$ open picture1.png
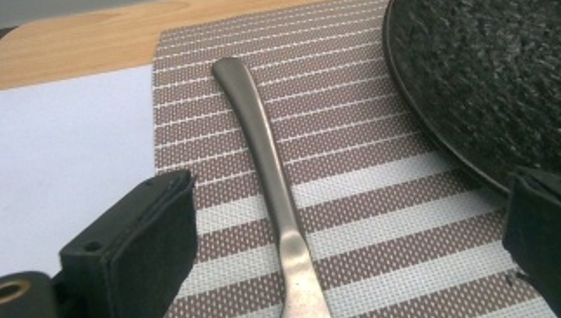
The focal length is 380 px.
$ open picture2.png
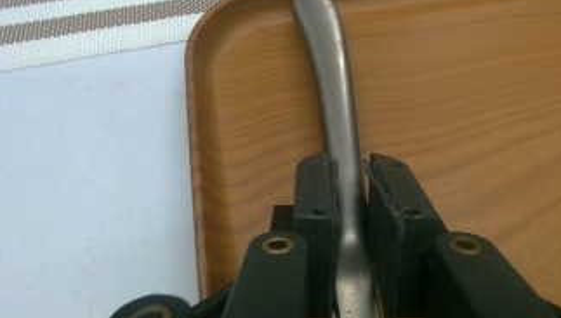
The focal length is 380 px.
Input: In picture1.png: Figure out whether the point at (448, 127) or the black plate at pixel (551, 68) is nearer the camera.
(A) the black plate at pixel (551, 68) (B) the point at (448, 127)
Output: (B)
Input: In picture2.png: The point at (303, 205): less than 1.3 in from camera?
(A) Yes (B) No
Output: (B)
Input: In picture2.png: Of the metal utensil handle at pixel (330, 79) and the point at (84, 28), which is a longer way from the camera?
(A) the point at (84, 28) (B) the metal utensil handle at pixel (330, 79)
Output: (A)
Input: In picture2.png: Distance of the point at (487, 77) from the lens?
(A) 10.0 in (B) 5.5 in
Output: (B)
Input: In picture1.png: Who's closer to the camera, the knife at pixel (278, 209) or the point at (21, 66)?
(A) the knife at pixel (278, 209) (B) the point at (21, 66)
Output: (A)
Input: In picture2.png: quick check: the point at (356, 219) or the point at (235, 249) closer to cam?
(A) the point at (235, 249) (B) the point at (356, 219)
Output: (B)
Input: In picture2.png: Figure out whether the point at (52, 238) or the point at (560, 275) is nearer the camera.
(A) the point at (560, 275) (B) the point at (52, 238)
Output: (A)
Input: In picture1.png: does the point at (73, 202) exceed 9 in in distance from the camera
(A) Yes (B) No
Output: (B)
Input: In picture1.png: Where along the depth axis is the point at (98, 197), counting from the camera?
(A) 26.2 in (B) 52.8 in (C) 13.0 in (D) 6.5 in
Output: (D)
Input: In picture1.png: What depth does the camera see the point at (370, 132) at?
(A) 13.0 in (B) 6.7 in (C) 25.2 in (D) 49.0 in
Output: (B)
